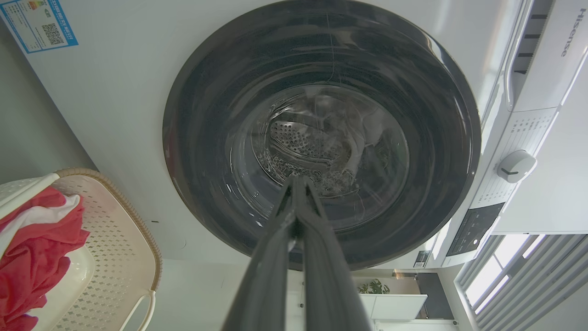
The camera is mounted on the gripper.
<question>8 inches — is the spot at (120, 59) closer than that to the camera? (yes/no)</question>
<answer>no</answer>
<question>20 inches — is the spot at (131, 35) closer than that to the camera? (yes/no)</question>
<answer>yes</answer>
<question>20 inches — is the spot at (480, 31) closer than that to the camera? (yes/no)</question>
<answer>yes</answer>
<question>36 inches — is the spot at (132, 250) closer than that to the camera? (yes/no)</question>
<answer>yes</answer>
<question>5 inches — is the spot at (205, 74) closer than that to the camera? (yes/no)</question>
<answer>no</answer>
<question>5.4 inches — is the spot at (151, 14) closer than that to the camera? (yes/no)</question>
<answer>no</answer>
